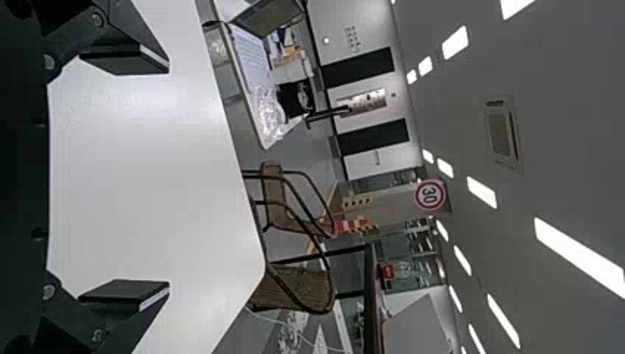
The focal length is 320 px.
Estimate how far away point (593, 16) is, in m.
2.155
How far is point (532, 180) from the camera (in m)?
3.479
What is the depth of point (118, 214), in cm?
34.7
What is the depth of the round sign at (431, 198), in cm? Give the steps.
Real span ≈ 44.5 cm
Edge pixels: (431, 180), (431, 210)
Span in the image = 210 − 180 = 30 px
Distance = focal length × real span / span in the image = 320 × 44.5 / 30 = 474.7 cm
